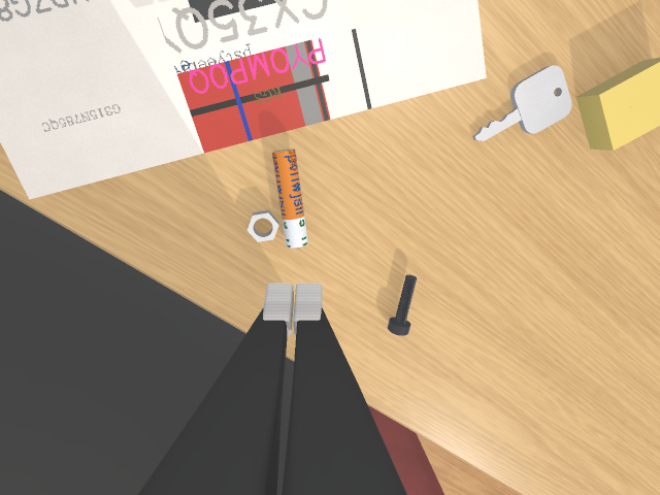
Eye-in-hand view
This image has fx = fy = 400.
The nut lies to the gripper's left.
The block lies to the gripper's right.
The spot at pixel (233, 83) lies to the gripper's left.
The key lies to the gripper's right.
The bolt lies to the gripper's right.
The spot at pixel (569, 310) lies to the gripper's right.
